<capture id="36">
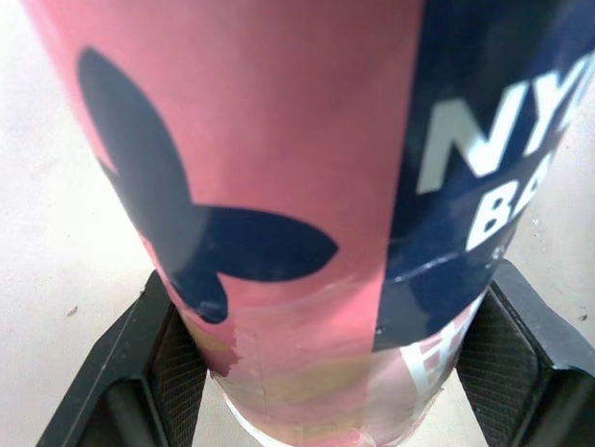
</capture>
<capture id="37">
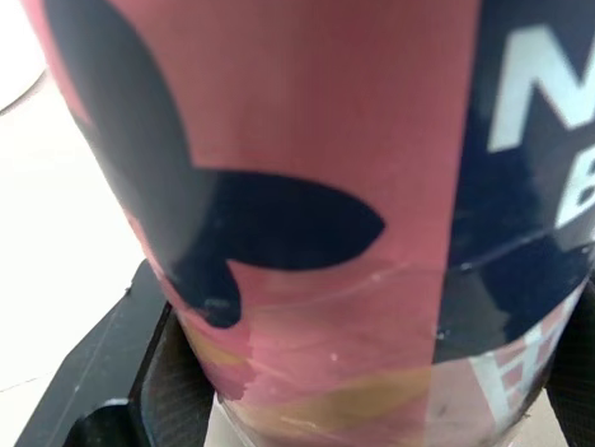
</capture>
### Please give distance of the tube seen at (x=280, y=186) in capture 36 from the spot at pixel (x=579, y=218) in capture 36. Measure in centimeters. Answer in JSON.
{"value_cm": 12.9}

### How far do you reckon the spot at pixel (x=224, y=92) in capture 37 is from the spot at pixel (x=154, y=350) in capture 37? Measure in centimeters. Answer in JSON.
{"value_cm": 3.7}

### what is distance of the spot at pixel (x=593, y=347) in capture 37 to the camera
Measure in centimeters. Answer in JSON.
{"value_cm": 6.5}

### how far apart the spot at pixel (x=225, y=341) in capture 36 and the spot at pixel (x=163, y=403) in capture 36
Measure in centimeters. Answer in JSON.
{"value_cm": 1.7}

